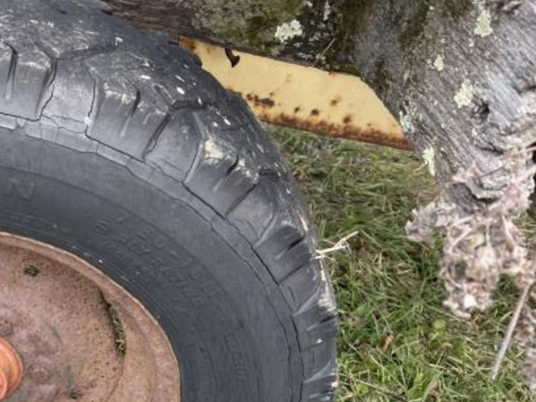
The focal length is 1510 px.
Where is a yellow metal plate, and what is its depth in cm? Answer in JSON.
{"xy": [303, 95], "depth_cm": 180.9}
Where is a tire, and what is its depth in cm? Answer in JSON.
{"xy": [84, 199], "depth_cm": 129.8}
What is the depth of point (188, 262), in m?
1.33
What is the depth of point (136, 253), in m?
1.33
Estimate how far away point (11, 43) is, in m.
1.29
